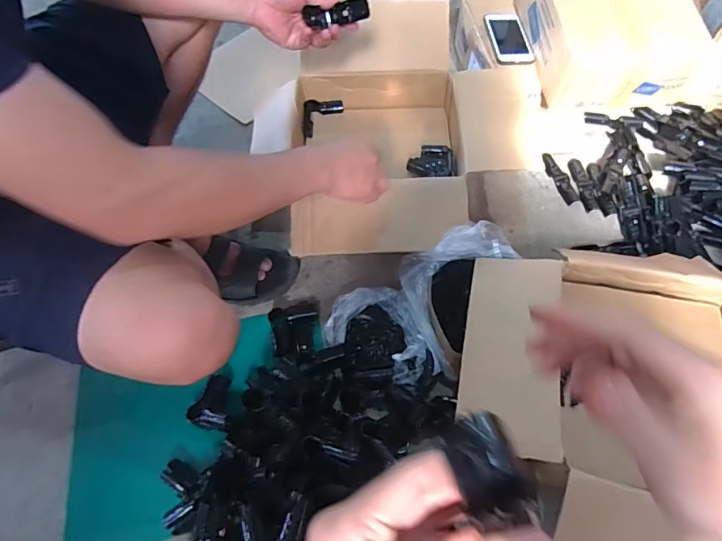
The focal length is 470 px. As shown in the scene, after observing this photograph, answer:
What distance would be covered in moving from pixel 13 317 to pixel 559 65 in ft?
3.12

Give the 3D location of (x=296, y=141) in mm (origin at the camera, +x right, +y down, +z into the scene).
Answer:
(-128, -259, 959)

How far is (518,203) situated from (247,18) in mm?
593

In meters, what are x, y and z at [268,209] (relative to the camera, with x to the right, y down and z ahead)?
(-0.107, -0.071, 0.560)

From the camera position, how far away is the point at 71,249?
0.49 meters

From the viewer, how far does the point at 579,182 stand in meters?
0.95

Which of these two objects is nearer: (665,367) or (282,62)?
(665,367)

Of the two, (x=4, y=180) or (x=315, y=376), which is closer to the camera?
(x=4, y=180)

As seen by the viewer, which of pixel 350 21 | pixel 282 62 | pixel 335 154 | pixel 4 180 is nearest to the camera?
pixel 4 180

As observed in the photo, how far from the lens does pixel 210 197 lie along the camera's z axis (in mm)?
485

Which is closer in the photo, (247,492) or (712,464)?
(712,464)

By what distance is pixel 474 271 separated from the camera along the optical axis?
0.76 meters

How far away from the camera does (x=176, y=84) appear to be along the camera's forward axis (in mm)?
795

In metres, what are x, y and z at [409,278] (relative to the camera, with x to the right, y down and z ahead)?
(0.083, 0.013, 0.788)

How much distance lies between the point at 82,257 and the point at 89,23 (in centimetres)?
36.9

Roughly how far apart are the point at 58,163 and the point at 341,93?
27.23 inches

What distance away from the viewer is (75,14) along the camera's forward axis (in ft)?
2.09

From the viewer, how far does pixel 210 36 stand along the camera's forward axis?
31.78 inches

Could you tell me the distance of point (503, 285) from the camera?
731 millimetres

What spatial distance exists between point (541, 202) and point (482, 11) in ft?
1.52

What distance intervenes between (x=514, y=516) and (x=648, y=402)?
88 millimetres

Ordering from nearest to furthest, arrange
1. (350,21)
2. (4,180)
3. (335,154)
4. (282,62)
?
1. (4,180)
2. (335,154)
3. (350,21)
4. (282,62)

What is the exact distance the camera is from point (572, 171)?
969mm
